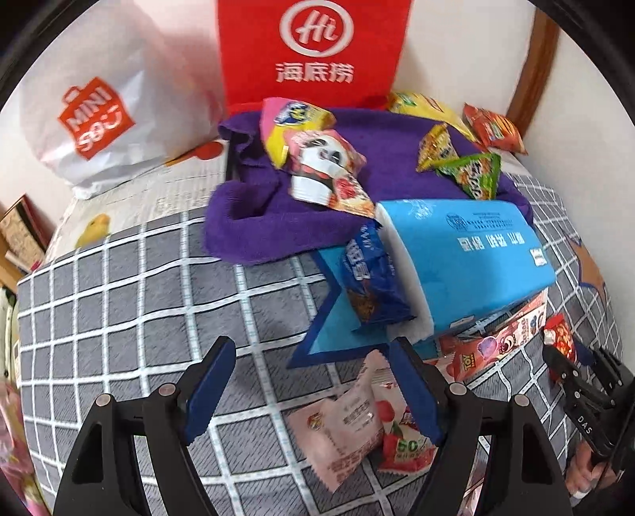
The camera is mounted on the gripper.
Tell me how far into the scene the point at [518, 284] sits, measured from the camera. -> about 4.7 inches
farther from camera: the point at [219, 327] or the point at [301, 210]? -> the point at [301, 210]
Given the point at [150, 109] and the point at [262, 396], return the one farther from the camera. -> the point at [150, 109]
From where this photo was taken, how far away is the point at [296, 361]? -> about 5.7 inches
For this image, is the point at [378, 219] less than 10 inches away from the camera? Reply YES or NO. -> YES
